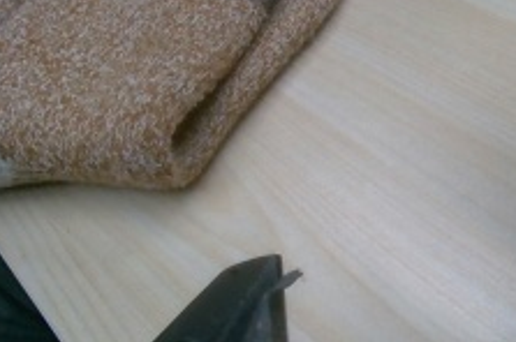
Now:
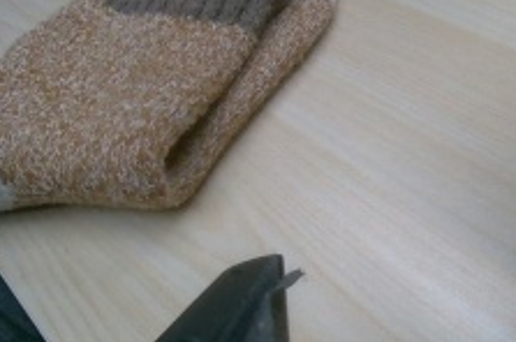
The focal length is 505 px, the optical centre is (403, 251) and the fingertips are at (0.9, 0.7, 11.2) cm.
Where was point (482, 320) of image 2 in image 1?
[500, 310]
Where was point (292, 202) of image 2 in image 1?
[303, 184]
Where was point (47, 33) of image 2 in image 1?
[46, 2]
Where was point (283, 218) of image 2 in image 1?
[294, 201]
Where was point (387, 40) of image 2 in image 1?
[401, 17]
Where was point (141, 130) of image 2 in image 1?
[148, 106]
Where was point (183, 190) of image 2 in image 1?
[190, 170]
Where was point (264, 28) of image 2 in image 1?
[274, 3]
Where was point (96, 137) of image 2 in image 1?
[99, 112]
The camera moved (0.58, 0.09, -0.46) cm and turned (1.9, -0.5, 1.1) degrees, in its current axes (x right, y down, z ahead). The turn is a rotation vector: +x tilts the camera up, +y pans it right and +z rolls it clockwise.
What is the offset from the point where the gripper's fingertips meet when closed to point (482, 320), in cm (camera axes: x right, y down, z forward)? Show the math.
Match in image 1: (500, 310)
Lens distortion: small
With the camera's turn undone = (500, 310) rotated by (-1.9, 0.5, -1.1) degrees = (506, 325)
Disparity in x = 506 - 482 = 24 px
Pixels from centre = 506 - 403 = 103 px
Depth = (focal length * move right - pixels from centre * move ahead) / disparity = (505 * 0.58 - 103 * (-0.46)) / 24 = (292.9 - (-47.38)) / 24 = 340.28 / 24 = 14.2 cm
Right of the camera = (x - centre x) * depth / focal length = (482 - 403) * 14.2 / 505 = 2.2 cm
Down from the camera = (y - centre y) * depth / focal length = (320 - 251) * 14.2 / 505 = 1.9 cm
From the fingertips = (right, down, depth) - fingertips = (2.2, 1.9, 14.2) - (0.9, 0.7, 11.2) = (1.3, 1.2, 3.0) cm
If I closed now, would that point be between the fingertips? no
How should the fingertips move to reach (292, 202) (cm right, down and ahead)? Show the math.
Match in image 1: (303, 184)
Lens distortion: small
With the camera's turn undone = (303, 184) rotated by (-1.9, 0.5, -1.1) degrees = (307, 203)
Disparity in x = 307 - 292 = 15 px
Pixels from centre = 307 - 403 = -96 px
Depth = (focal length * move right - pixels from centre * move ahead) / disparity = (505 * 0.58 - (-96) * (-0.46)) / 15 = (292.9 - 44.16) / 15 = 248.74 / 15 = 16.6 cm
Right of the camera = (x - centre x) * depth / focal length = (292 - 403) * 16.6 / 505 = -3.6 cm
Down from the camera = (y - centre y) * depth / focal length = (202 - 251) * 16.6 / 505 = -1.6 cm
From the fingertips = (right, down, depth) - fingertips = (-3.6, -1.6, 16.6) - (0.9, 0.7, 11.2) = (-4.5, -2.3, 5.4) cm
If I closed now, would that point be between the fingertips? no
